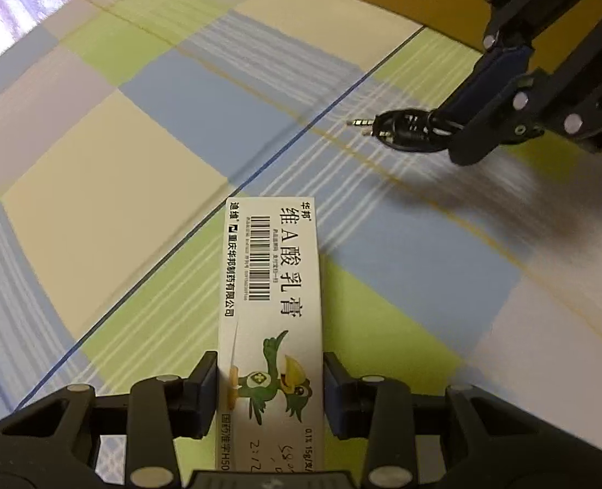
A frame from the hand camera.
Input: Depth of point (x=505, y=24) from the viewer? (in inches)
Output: Somewhere near 5.9 in.
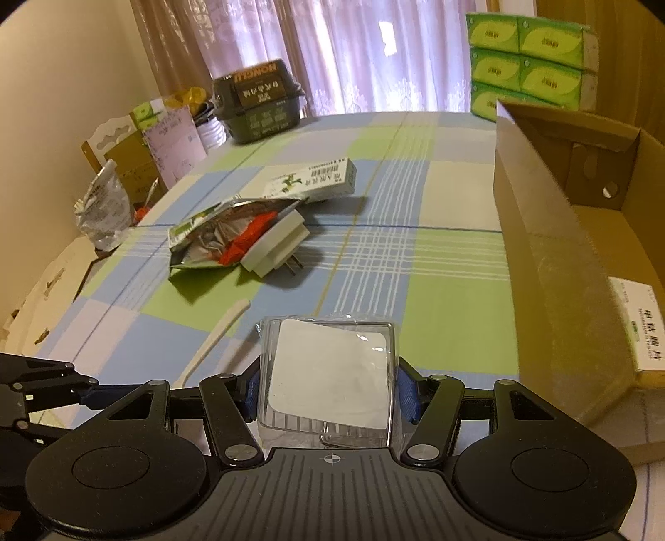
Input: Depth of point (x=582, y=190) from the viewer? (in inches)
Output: Somewhere near 11.3 in.
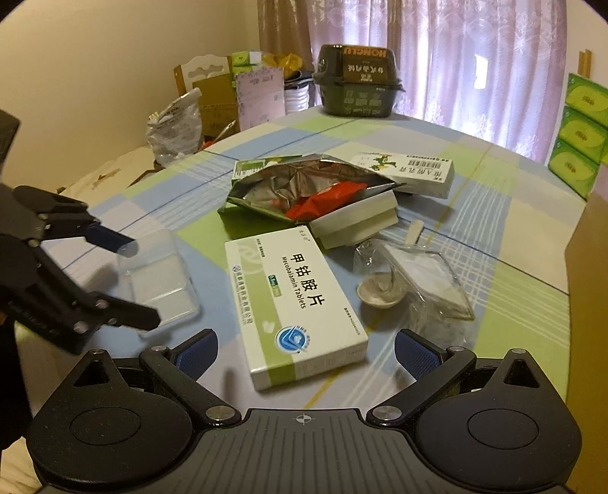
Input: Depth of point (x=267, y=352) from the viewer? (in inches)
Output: Somewhere near 6.0 in.
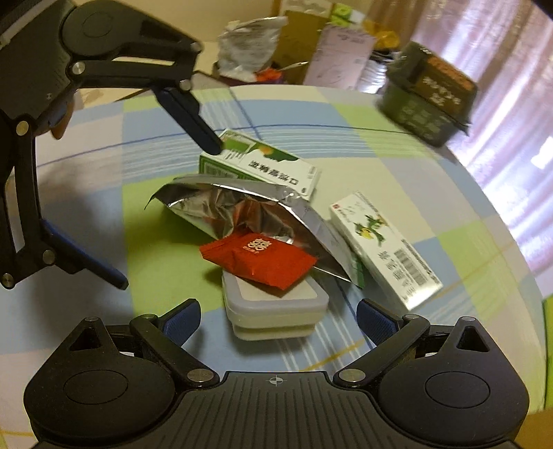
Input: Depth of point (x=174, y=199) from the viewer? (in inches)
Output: Somewhere near 7.0 in.
